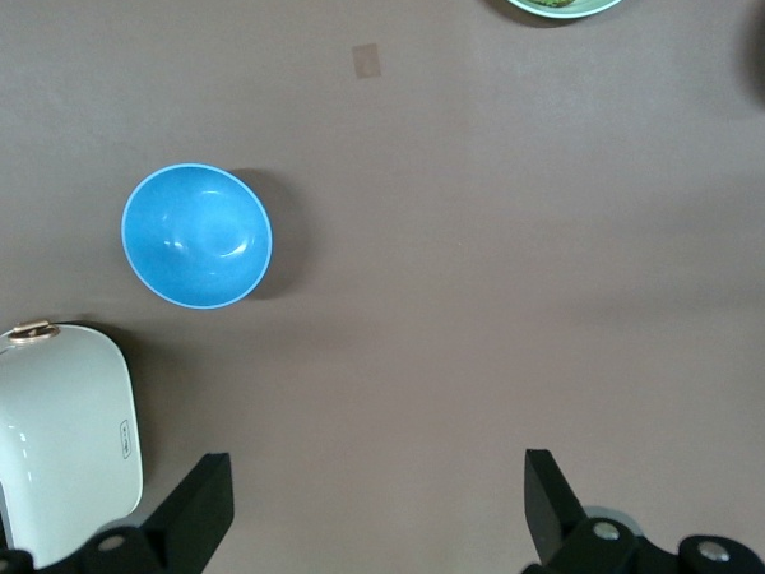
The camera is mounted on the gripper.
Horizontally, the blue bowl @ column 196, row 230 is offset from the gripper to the left.
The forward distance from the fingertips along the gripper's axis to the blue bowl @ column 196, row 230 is 33.3 cm.
